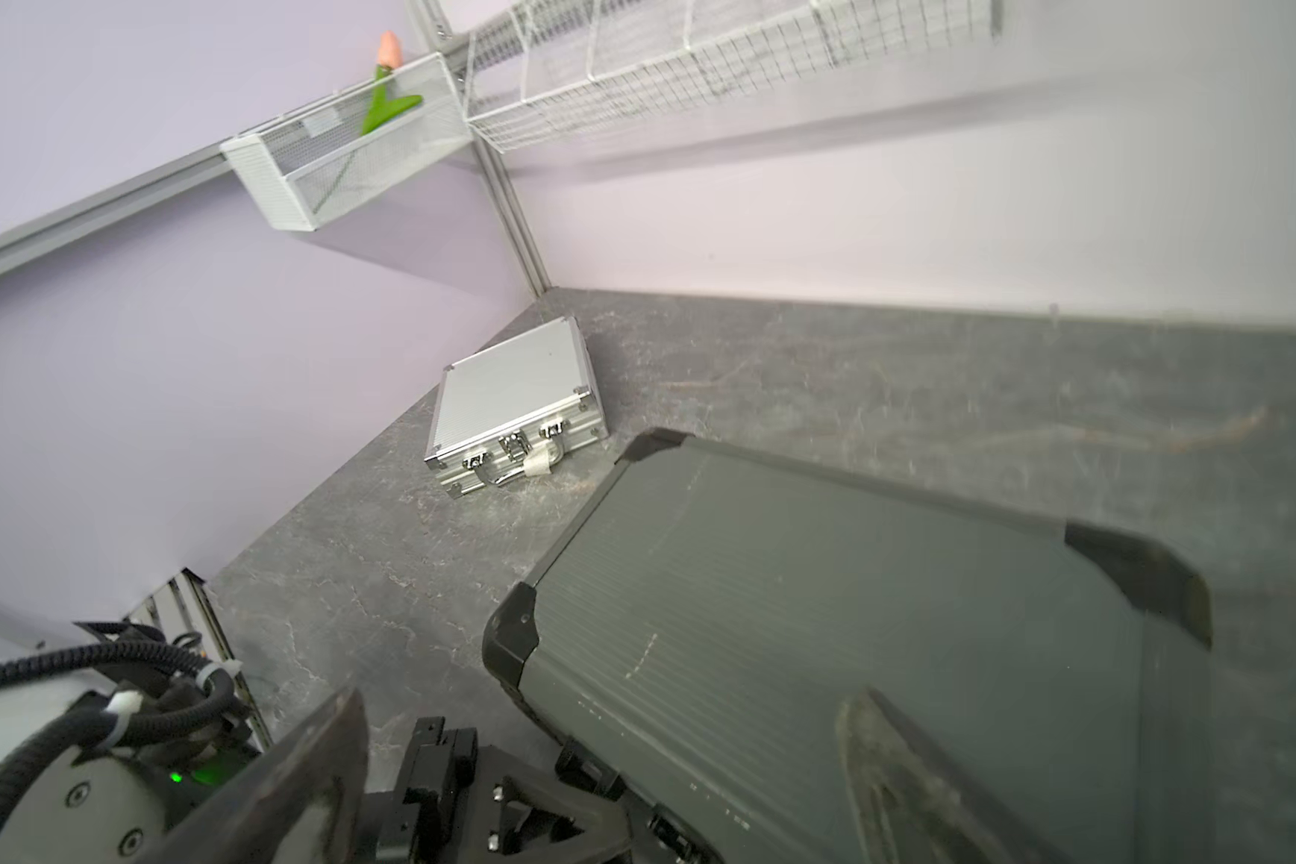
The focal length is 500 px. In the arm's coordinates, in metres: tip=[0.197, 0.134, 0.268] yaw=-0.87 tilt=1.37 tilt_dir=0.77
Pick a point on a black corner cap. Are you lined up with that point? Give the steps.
Black corner cap: at (1155, 580)
Spot straight below the gripper: below the image
Offset right in the image ≈ 0.199 m
Offset up in the image ≈ 0.092 m
Image right, in the arm's axes = (cos(yaw), sin(yaw)) = (cos(-0.87), sin(-0.87)) = (0.645, -0.764)
Image up, in the arm's axes = (-sin(yaw), cos(yaw)) = (0.764, 0.645)
Move = offset right × image right + offset up × image up = 0.199 × (0.645, -0.764) + 0.092 × (0.764, 0.645) = (0.199, -0.093) m
Target = tip + move = (0.197, 0.134) + (0.199, -0.093) = (0.396, 0.041) m
Distance to move = √(0.199² + (-0.093)²) = 0.220 m
Lined up (within 0.02 m)? 0.220 ≥ 0.02, so no
